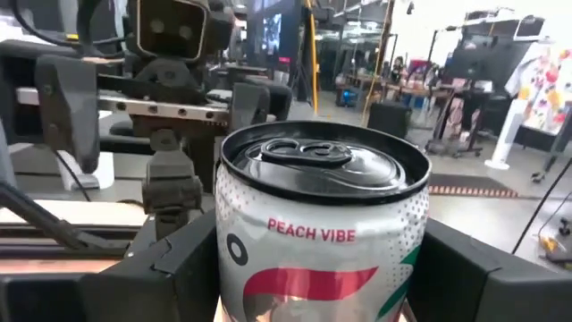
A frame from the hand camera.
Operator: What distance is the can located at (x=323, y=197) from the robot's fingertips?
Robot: The can located at (x=323, y=197) is 50mm away.
